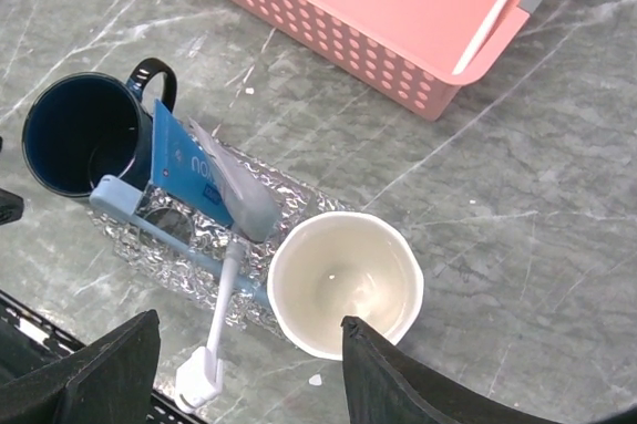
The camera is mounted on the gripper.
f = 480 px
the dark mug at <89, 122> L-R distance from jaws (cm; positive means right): -13.5
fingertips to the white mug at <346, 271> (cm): 18.3
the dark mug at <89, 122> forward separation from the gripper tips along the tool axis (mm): 248
